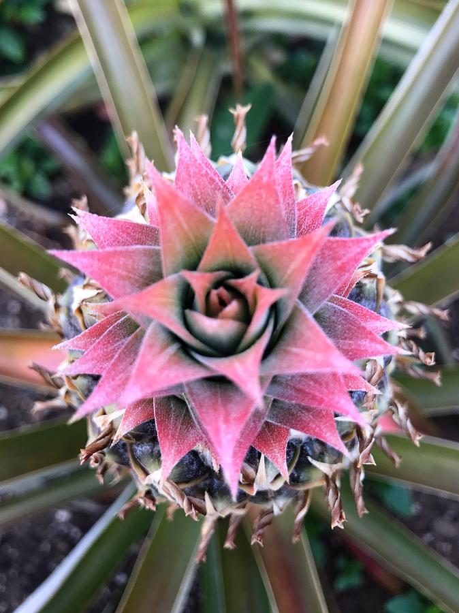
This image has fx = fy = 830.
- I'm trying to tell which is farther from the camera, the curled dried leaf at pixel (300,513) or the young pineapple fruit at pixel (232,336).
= curled dried leaf
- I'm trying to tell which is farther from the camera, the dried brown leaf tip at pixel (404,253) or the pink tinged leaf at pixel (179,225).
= dried brown leaf tip
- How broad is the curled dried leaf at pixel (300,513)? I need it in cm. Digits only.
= 0.3
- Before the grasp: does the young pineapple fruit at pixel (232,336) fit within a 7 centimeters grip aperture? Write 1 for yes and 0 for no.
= 0
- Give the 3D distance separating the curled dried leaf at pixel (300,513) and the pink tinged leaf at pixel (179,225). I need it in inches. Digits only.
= 4.0
